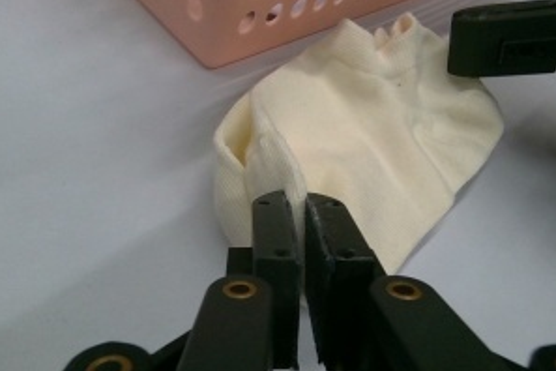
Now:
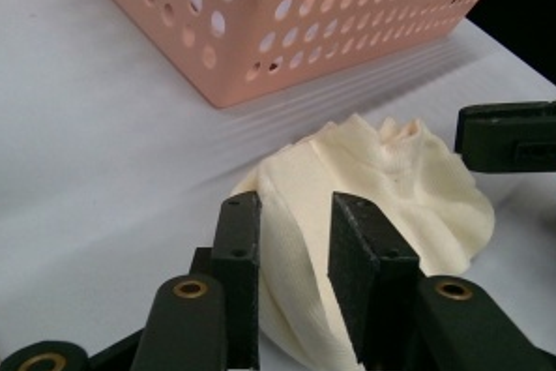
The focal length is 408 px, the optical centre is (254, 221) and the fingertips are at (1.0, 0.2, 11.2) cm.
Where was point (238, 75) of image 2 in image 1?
[230, 28]
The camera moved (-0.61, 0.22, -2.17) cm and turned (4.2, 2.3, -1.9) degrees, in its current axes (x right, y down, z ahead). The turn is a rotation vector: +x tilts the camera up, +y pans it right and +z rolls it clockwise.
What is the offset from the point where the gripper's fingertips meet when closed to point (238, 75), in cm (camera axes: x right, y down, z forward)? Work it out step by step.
In image 1: (230, 28)
Lens distortion: small
With the camera's turn undone = (230, 28) rotated by (-4.2, -2.3, 1.9) degrees = (220, 62)
Disparity in x = 220 - 238 = -18 px
Pixels from centre = 220 - 254 = -34 px
Depth = (focal length * move right - pixels from centre * move ahead) / disparity = (408 * (-0.61) - (-34) * (-2.17)) / (-18) = (-248.88 - 73.78) / (-18) = -322.66 / (-18) = 17.9 cm
Right of the camera = (x - centre x) * depth / focal length = (238 - 254) * 17.9 / 408 = -0.7 cm
Down from the camera = (y - centre y) * depth / focal length = (75 - 221) * 17.9 / 408 = -6.4 cm
Offset = (right, down, depth) - fingertips = (-0.7, -6.4, 17.9) - (1.0, 0.2, 11.2) = (-1.7, -6.6, 6.7) cm
Is that point where the fingertips would close? no
